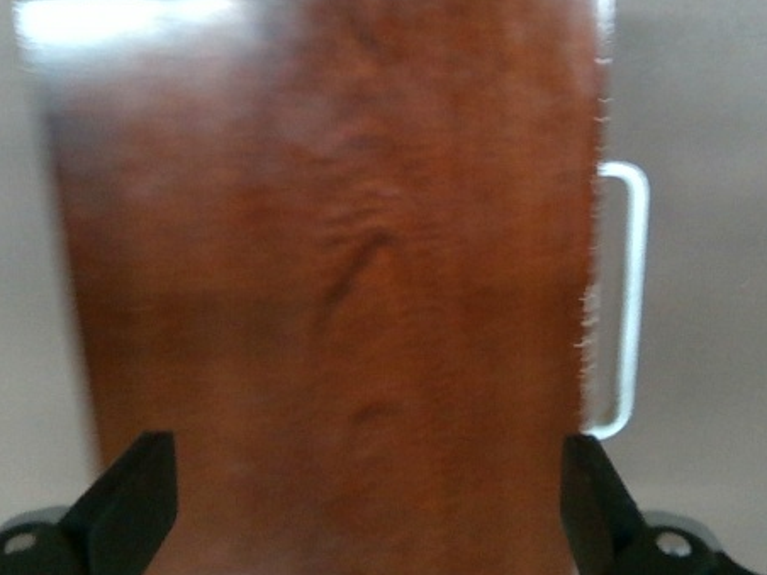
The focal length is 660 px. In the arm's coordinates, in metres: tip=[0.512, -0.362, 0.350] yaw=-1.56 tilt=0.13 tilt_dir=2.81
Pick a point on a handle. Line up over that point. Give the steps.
Handle: at (628, 173)
Spot straight below the gripper: (401, 282)
Offset right in the image ~ 0.164 m
Offset up in the image ~ 0.019 m
Image right, in the arm's axes = (cos(yaw), sin(yaw)) = (cos(-1.56), sin(-1.56)) = (0.011, -1.000)
Image up, in the arm's axes = (-sin(yaw), cos(yaw)) = (1.000, 0.011)
Move = offset right * image right + offset up * image up = 0.164 * (0.011, -1.000) + 0.019 * (1.000, 0.011) = (0.021, -0.164) m
New position = tip + move = (0.512, -0.362) + (0.021, -0.164) = (0.533, -0.526) m
Length of the move = sqrt(0.021**2 + (-0.164)**2) = 0.165 m
Lined up already (within 0.02 m)? 0.165 >= 0.02, so no
